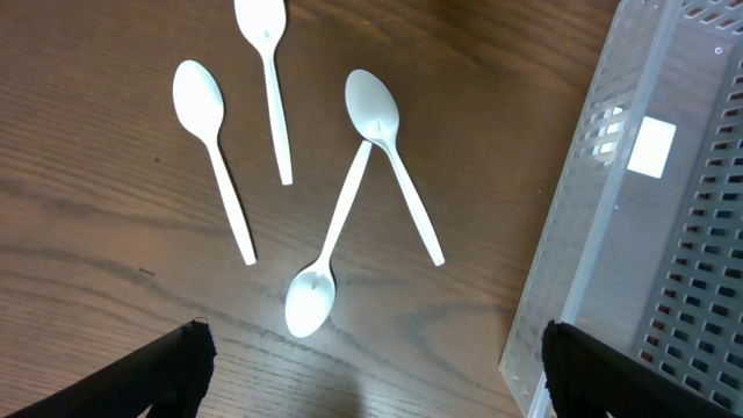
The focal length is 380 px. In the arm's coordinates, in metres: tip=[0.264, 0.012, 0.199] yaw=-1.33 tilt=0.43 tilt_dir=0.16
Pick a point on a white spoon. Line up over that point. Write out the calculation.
White spoon: at (197, 98)
Where the gripper would land: (363, 244)
Offset right in the image ≈ -0.130 m
Offset up in the image ≈ 0.114 m
Image right, in the arm's axes = (cos(yaw), sin(yaw)) = (cos(-1.33), sin(-1.33)) = (0.238, -0.971)
Image up, in the arm's axes = (-sin(yaw), cos(yaw)) = (0.971, 0.238)
Move = offset right × image right + offset up × image up = -0.130 × (0.238, -0.971) + 0.114 × (0.971, 0.238) = (0.080, 0.153) m
Target = tip + move = (0.264, 0.012) + (0.080, 0.153) = (0.344, 0.165) m
Length of the move = √(0.080² + 0.153²) = 0.173 m
Lined up before the move (within 0.02 m)? 0.173 ≥ 0.02, so no
